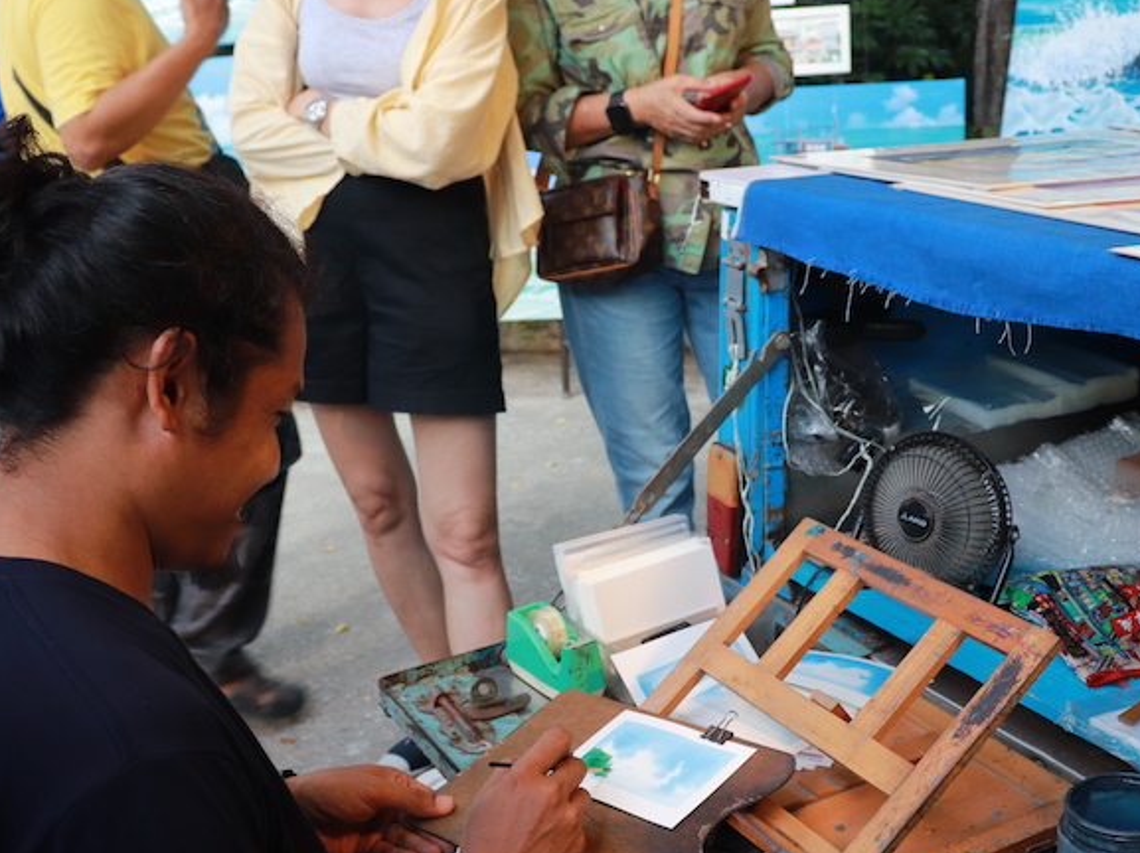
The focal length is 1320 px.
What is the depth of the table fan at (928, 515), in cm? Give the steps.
Opposite edges: (871, 472), (1015, 541)
Physical span ≈ 22.1 cm
Span in the image = sqrt((1015 - 871)^2 + (541 - 472)^2) = 160 px
Distance from the camera = focal length * physical span / span in the image = 1320 * 22.1 / 160 = 182.3 cm
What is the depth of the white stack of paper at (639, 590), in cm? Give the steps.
Opposite edges: (565, 602), (717, 563)
Physical span ≈ 22.0 cm
Span in the image = sqrt((717 - 565)^2 + (602 - 563)^2) = 157 px
Distance from the camera = focal length * physical span / span in the image = 1320 * 22.0 / 157 = 185.0 cm
